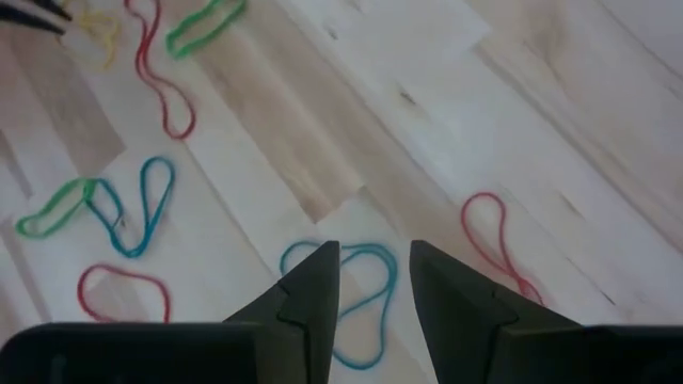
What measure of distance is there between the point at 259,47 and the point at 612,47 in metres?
0.24

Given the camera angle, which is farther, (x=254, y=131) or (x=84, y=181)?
(x=84, y=181)

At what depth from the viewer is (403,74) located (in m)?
0.24

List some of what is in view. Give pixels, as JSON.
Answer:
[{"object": "teal band", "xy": [394, 271]}]

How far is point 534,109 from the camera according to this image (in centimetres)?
21.6

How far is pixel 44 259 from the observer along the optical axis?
277mm

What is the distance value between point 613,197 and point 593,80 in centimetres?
7.3

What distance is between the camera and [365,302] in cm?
22.1

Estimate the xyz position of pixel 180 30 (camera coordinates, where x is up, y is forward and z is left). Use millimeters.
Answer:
(135, 281, 132)

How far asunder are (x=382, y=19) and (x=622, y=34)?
150 millimetres

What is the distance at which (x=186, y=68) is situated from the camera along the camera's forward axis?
274mm

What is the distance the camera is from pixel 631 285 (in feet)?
0.63

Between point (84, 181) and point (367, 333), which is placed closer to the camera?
point (367, 333)

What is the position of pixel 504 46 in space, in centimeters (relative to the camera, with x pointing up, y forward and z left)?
(9.7, 22.5, -10.6)

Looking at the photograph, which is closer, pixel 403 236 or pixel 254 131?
pixel 403 236

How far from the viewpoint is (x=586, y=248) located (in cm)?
19.9

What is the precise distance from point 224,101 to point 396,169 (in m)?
0.14

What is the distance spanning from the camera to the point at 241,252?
0.24 meters
